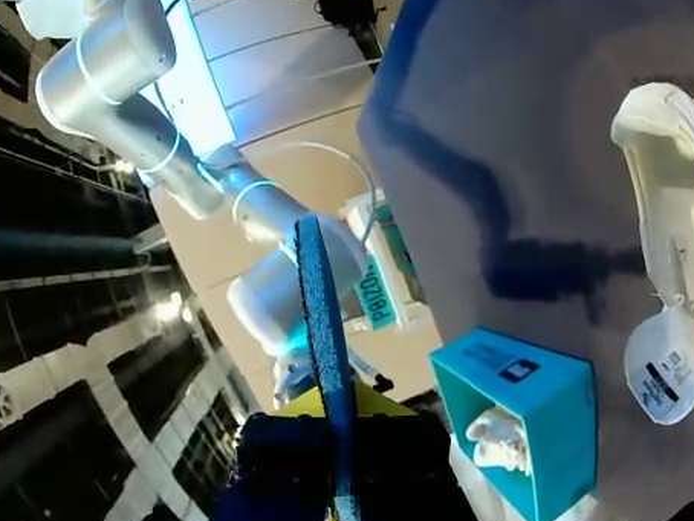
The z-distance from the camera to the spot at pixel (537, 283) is 43.8 centimeters.
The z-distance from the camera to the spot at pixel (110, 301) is 475.3 centimeters.
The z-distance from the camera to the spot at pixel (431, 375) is 259.0 centimeters.
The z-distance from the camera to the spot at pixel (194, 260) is 201.2 centimeters.
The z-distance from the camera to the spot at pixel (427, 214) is 75.7 centimeters.
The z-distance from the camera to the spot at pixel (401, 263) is 192.9 centimeters.
